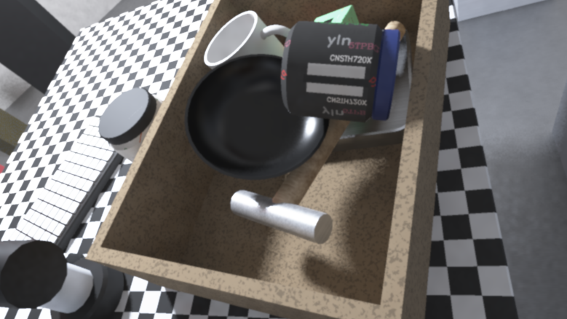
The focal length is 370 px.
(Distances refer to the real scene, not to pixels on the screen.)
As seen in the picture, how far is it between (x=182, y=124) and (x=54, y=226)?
0.296m

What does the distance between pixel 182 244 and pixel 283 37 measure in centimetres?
33.8

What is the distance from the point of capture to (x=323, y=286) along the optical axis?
0.376 m

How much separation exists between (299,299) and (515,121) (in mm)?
1257

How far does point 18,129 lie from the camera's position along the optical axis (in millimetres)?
2388

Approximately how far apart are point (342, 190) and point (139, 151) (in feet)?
0.763

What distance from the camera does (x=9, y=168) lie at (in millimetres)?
760

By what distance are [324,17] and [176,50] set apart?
1.277 ft

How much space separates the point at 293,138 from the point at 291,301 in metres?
0.184

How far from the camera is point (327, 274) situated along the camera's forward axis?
38.1cm

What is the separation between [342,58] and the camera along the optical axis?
299 millimetres

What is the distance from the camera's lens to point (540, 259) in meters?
1.011

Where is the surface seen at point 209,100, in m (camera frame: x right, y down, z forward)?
(-0.081, -0.065, 0.406)

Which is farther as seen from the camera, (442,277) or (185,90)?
(185,90)

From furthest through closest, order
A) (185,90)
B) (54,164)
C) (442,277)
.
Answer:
(54,164)
(185,90)
(442,277)

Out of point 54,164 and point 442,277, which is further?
point 54,164

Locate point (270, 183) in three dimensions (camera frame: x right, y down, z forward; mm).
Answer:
(-16, 31, 469)

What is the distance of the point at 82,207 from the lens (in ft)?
1.901

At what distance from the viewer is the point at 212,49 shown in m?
0.485

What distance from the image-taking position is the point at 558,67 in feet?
4.164

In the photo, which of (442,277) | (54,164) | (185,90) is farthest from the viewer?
(54,164)

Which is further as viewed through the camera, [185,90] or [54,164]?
[54,164]

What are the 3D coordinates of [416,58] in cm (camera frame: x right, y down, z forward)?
(11.7, -8.8, 32.6)
